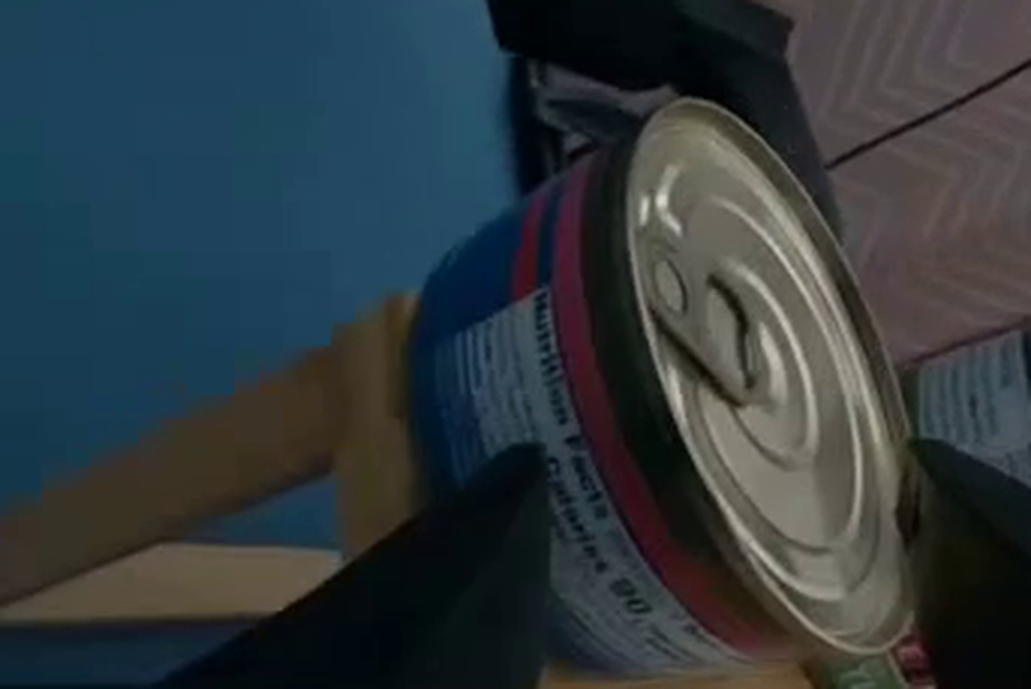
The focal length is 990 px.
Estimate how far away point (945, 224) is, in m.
1.637
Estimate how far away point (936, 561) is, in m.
0.095
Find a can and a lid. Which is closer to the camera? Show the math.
Can: at (641, 329), depth ≈ 12.0 cm
Lid: at (761, 341), depth ≈ 14.8 cm
Depths: 12.0 < 14.8
Answer: can
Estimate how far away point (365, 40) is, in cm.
44.0
